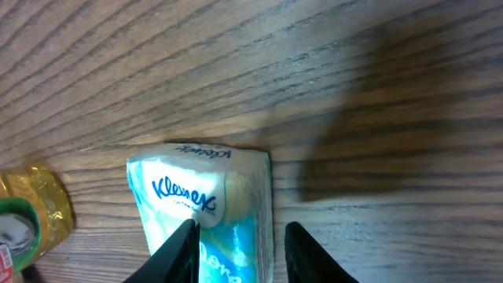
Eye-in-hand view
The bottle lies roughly 13.5 cm from the fingertips.
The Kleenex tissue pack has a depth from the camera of 9.0 cm.
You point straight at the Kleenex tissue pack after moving 1.7 cm left and 2.0 cm up.
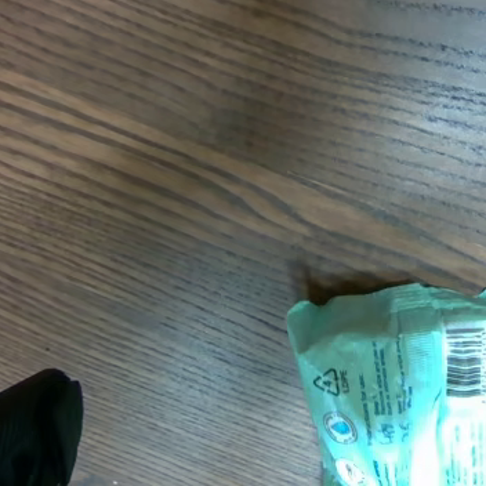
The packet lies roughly 7.1 cm from the fingertips.
